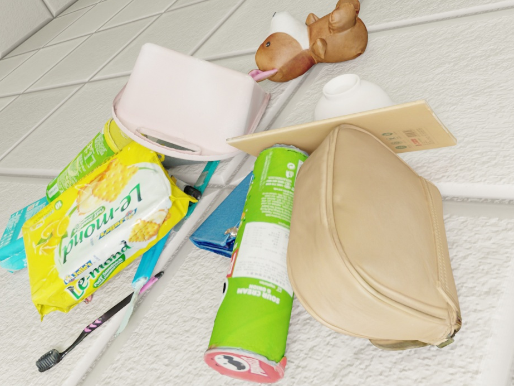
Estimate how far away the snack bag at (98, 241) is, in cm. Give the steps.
Edges: (31, 296), (175, 179)
Physical span ≈ 24.6 cm
Apparent span = √((175 − 31)² + (296 − 179)²) = 186 px
Focal length ≈ 510 px
Distance from the camera = focal length × physical span ÷ apparent span = 510 × 24.6 ÷ 186 = 67.5 cm
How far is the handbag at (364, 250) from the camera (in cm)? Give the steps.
Edges: (374, 136), (374, 344)
Physical span ≈ 18.6 cm
Apparent span = 344 − 136 = 208 px
Distance from the camera = focal length × physical span ÷ apparent span = 510 × 18.6 ÷ 208 = 45.6 cm
